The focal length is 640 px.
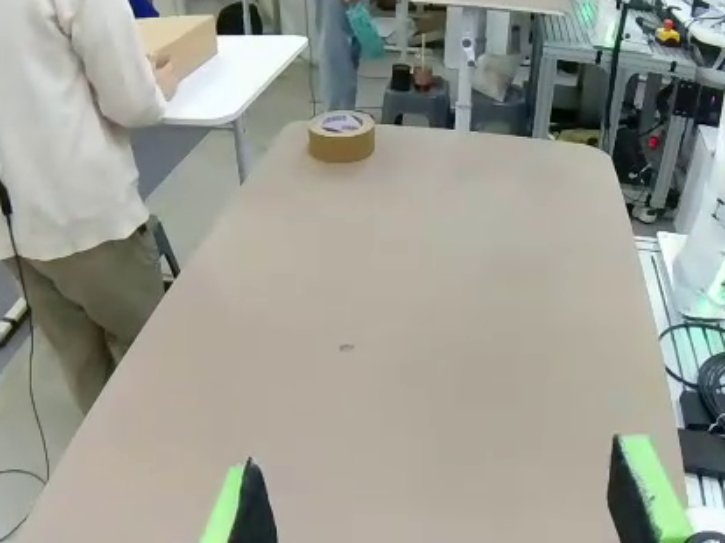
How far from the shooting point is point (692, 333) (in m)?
0.908

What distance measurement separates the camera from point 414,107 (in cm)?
267.7

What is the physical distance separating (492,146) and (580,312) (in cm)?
43.7

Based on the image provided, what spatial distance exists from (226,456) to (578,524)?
32.8 cm

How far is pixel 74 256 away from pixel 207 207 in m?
1.643

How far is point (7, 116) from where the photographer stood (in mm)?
893

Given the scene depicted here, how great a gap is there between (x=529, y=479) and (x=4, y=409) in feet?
5.760

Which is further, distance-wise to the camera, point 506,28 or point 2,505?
point 506,28

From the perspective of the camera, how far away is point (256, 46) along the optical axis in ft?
5.283

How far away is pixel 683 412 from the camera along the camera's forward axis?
0.770 meters

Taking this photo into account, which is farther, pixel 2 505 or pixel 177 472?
pixel 2 505

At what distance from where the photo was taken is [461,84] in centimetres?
244.5

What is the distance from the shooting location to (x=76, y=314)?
126.2 centimetres

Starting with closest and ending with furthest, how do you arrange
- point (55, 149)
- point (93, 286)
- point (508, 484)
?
point (508, 484) < point (55, 149) < point (93, 286)

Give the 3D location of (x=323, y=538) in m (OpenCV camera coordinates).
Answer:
(-0.034, 0.225, 0.503)

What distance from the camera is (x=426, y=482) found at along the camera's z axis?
0.547m

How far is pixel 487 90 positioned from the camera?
106.61 inches

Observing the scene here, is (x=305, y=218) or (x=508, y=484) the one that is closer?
(x=508, y=484)

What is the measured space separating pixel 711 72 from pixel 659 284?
65.46 inches

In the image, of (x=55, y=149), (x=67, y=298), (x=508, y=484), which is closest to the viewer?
(x=508, y=484)

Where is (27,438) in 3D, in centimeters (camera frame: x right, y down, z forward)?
(-99.0, 48.8, 164.9)

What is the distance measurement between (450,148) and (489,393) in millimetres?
549

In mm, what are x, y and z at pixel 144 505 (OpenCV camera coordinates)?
(-197, 210, 524)
